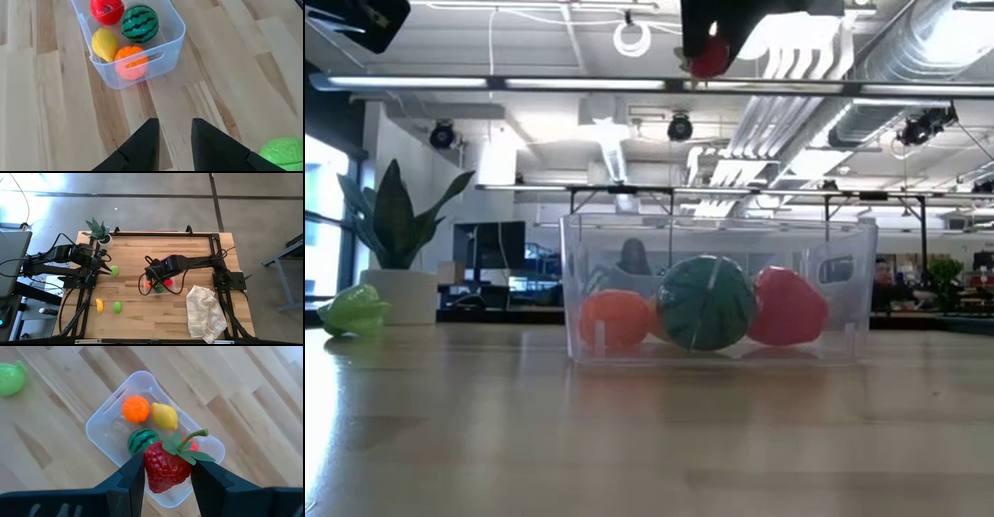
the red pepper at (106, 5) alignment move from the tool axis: Left by 9.6 cm; up by 3.7 cm
